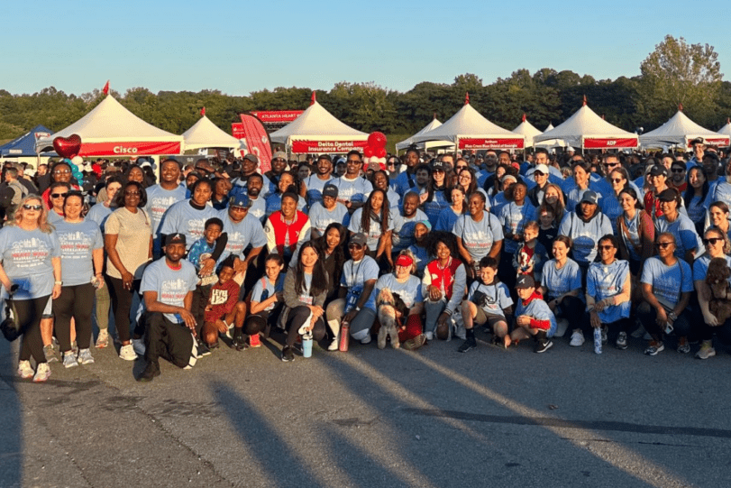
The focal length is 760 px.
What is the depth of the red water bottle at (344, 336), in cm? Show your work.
Edge pixels: (346, 321), (342, 352)
Real size: about 28.5 cm
Apparent size = sqrt((346 - 342)^2 + (352 - 321)^2) = 31 px
Distance = focal length * real size / apparent size = 760 * 28.5 / 31 = 698.7 cm
